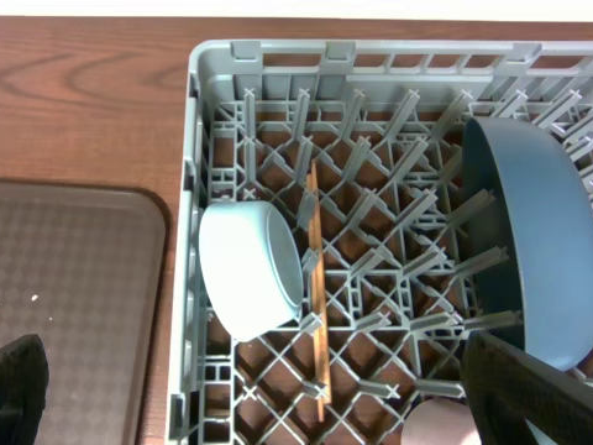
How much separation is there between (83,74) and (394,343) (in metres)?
0.478

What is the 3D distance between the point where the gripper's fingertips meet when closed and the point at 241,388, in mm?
304

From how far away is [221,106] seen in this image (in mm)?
457

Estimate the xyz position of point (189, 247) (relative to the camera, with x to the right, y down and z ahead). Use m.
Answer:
(-0.087, 0.021, 0.321)

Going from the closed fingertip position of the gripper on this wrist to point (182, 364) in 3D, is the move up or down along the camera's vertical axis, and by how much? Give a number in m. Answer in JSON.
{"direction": "down", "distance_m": 0.070}

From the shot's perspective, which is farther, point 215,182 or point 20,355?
point 215,182

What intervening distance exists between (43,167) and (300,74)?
0.308 meters

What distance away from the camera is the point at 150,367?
37.2 centimetres

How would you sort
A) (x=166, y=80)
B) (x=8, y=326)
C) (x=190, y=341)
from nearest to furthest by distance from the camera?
(x=190, y=341), (x=8, y=326), (x=166, y=80)

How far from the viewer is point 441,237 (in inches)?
17.03

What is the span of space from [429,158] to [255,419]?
12.99 inches

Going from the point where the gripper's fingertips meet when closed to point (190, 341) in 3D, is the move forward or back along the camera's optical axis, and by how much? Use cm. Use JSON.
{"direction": "forward", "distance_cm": 23.3}

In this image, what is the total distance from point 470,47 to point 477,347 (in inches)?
15.68

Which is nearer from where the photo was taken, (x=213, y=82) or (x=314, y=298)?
(x=314, y=298)

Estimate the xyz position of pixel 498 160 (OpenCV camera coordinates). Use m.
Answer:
(0.122, -0.038, 0.256)

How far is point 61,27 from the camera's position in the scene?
499 mm

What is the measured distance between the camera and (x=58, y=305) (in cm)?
38.0

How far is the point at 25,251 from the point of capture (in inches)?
15.51

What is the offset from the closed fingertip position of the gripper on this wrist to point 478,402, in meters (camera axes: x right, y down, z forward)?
(0.051, 0.007, 0.001)

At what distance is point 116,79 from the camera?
1.575 ft

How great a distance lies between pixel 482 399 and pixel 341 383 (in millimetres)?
306

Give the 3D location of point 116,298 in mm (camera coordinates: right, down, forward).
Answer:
(-181, 77, 389)

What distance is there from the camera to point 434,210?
0.436 m

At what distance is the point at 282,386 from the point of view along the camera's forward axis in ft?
1.238

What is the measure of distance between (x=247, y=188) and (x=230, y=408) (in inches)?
8.59

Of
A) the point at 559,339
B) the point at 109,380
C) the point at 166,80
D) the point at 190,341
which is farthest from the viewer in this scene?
the point at 166,80

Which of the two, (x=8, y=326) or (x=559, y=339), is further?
(x=8, y=326)
